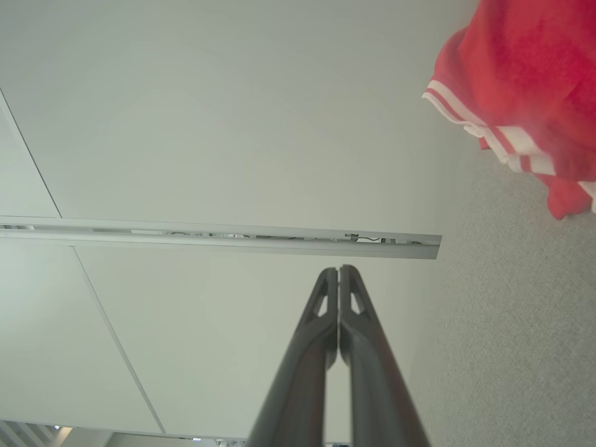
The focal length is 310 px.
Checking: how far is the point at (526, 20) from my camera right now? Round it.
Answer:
About 14 centimeters.
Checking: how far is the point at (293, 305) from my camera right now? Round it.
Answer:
About 78 centimeters.
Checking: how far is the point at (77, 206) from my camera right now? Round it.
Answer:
About 69 centimeters.
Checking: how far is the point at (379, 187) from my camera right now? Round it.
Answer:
About 58 centimeters.
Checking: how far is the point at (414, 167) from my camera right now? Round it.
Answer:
About 55 centimeters.
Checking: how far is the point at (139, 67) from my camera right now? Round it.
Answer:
About 52 centimeters.
